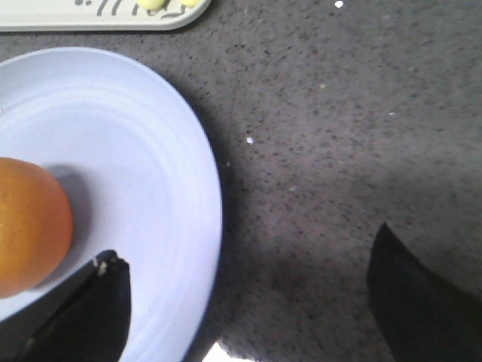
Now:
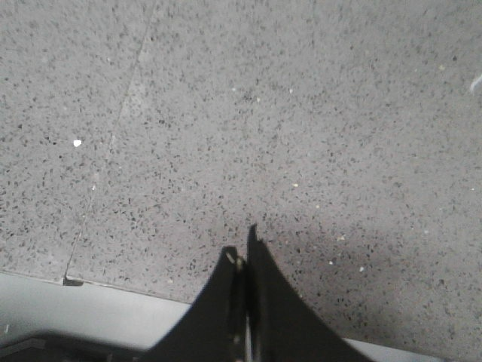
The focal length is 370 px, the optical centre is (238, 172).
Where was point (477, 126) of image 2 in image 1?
out of view
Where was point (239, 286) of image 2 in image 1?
on the gripper
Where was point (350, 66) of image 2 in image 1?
out of view
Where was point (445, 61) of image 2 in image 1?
out of view
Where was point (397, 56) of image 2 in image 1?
out of view
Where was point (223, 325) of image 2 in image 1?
on the gripper
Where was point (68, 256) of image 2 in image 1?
out of view
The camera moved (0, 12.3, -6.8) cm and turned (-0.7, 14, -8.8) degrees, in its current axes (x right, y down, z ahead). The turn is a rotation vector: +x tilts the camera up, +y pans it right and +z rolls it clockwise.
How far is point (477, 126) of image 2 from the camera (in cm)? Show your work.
Match in image 1: out of view, so can't triangulate
Depth ≈ 27.9 cm
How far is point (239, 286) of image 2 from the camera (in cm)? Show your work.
Match in image 1: it moves with the camera, so can't triangulate
Depth ≈ 9.1 cm
